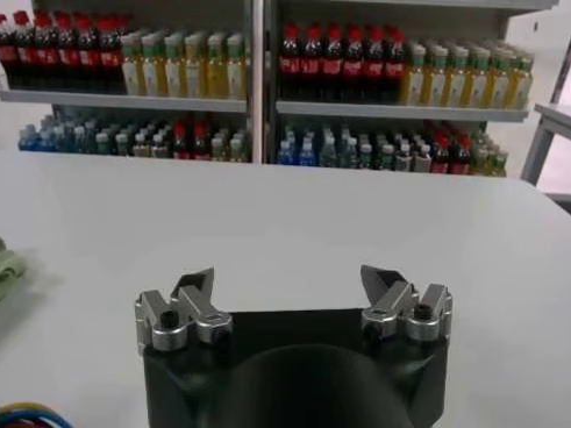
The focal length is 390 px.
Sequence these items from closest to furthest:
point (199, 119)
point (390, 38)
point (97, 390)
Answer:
point (97, 390) < point (390, 38) < point (199, 119)

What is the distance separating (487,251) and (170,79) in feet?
4.053

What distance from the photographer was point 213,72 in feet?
4.406

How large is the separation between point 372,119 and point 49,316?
147.1 cm

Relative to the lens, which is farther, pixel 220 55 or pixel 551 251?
pixel 220 55

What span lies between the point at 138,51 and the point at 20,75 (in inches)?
17.35

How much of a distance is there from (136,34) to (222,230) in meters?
1.208

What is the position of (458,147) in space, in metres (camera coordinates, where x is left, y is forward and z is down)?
(-0.630, 1.380, -0.242)

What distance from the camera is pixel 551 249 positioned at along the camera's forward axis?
40.3 centimetres

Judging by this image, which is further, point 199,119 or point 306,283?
point 199,119

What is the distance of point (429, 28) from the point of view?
150.7 cm

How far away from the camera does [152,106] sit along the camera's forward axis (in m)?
1.363

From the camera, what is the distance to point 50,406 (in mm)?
233

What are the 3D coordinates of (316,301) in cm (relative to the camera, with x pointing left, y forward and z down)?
(-2.7, 32.5, 7.4)

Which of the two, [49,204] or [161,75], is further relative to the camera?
[161,75]

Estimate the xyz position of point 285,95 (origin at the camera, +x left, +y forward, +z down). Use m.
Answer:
(-0.001, 1.350, -0.411)

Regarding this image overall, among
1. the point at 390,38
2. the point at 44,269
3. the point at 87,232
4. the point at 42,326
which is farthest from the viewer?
the point at 390,38

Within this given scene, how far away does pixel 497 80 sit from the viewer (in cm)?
128.0

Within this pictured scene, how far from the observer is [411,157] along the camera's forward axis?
54.97 inches

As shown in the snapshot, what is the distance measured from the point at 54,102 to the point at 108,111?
273mm

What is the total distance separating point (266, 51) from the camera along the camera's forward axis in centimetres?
121.1

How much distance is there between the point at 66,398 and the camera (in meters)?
0.239
